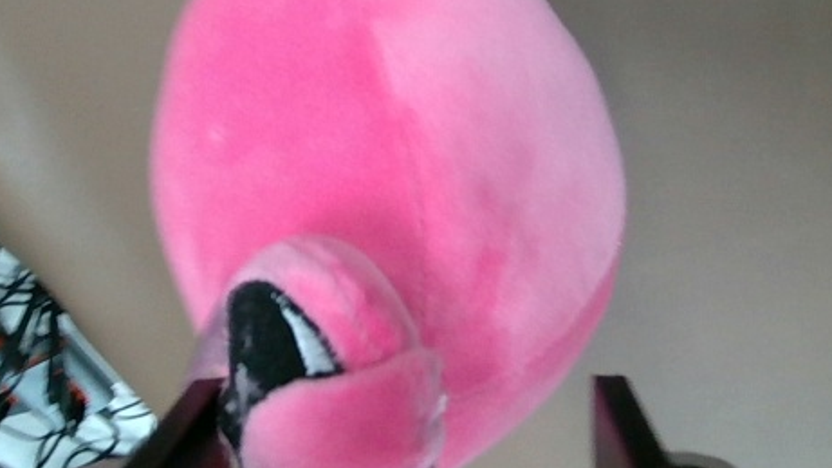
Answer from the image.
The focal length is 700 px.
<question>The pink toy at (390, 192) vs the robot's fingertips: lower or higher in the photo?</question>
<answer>higher</answer>
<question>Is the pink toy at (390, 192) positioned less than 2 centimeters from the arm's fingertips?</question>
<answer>no</answer>
